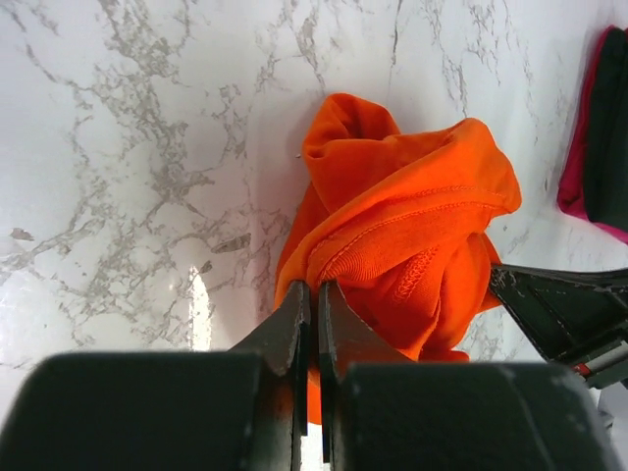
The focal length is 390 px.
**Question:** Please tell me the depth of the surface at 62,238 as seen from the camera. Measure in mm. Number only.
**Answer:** 192

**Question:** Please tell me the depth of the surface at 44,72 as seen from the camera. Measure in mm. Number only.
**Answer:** 176

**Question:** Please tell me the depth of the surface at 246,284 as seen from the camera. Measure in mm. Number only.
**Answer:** 250

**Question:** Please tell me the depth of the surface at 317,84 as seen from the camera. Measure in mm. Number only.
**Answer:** 251

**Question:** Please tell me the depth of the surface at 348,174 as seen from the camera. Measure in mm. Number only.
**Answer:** 204

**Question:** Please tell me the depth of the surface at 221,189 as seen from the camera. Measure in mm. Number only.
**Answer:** 230

